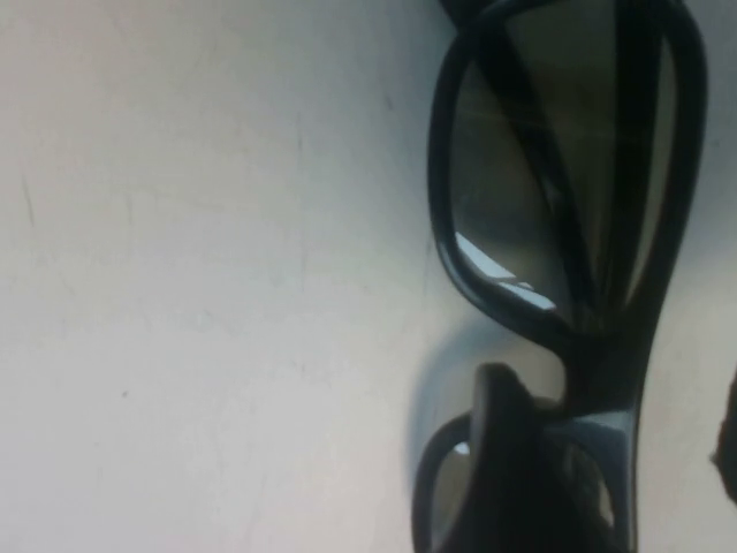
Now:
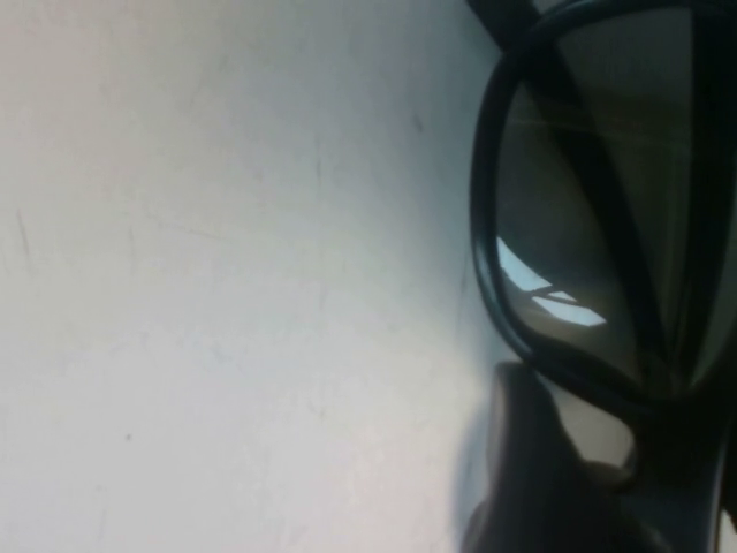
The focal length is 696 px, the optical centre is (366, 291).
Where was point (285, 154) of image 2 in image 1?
[267, 137]
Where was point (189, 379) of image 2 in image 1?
[179, 342]
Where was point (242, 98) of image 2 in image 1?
[229, 86]
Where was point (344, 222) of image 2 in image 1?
[320, 198]
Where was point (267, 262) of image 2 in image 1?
[251, 233]
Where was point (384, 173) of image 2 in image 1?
[354, 153]
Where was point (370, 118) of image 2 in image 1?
[342, 104]
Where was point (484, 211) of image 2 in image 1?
[442, 186]
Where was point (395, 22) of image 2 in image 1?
[363, 21]
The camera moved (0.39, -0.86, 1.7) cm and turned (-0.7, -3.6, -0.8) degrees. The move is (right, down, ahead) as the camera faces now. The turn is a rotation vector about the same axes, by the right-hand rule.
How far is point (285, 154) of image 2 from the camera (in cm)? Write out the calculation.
Match in image 1: (267, 137)
Lens distortion: small
With the camera's turn undone = (267, 137) rotated by (0.7, 3.6, 0.8) degrees = (313, 128)
Parallax in x = 313 - 285 = 28 px
Pixels from centre = 313 - 366 = -53 px
Depth = (focal length · move right - pixels from centre · move ahead) / parallax = (696 · 0.39 - (-53) · 1.7) / 28 = (271.44 - (-90.1)) / 28 = 361.54 / 28 = 12.9 cm
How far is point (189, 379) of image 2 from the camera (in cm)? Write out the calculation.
Match in image 1: (179, 342)
Lens distortion: small
With the camera's turn undone = (179, 342) rotated by (0.7, 3.6, 0.8) degrees = (225, 330)
Parallax in y = 330 - 379 = -49 px
Pixels from centre = 330 - 291 = 39 px
Depth = (focal length · move down - pixels from centre · move ahead) / parallax = (696 · (-0.86) - 39 · 1.7) / (-49) = (-598.56 - 66.3) / (-49) = -664.86 / (-49) = 13.6 cm
